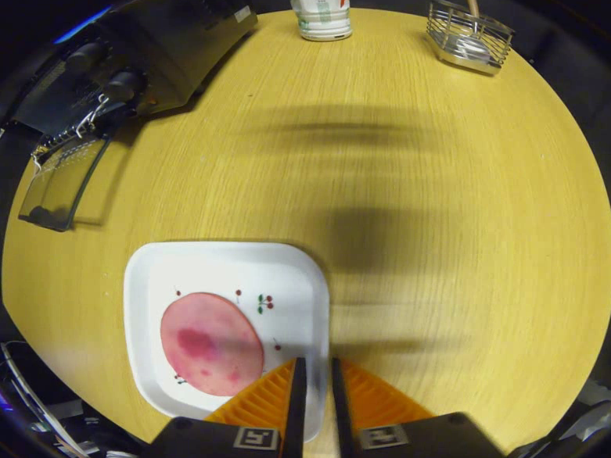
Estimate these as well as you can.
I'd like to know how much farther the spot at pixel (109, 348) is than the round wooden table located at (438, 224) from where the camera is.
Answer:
Approximately 3.6 centimetres.
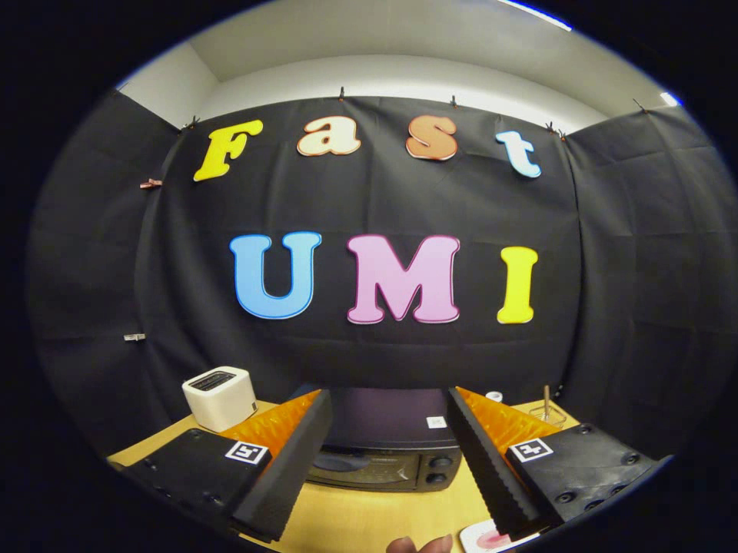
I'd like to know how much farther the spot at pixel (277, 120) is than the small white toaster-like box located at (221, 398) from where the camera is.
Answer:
Approximately 30.7 centimetres.
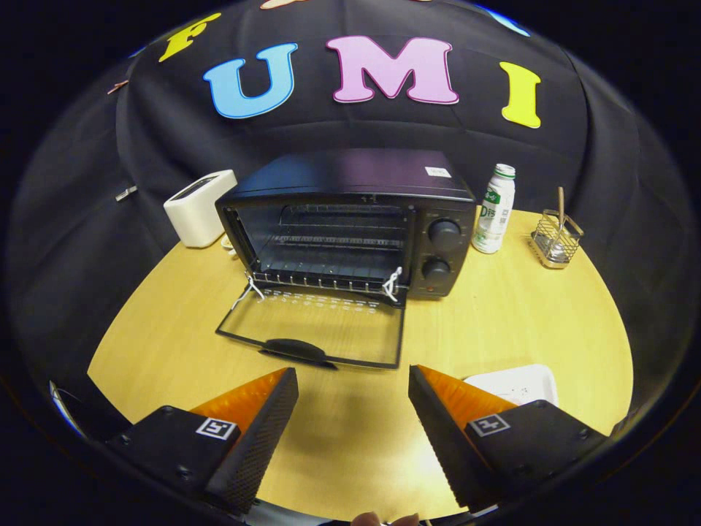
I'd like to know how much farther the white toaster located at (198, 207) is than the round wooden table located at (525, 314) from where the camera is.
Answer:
Approximately 17.5 centimetres.
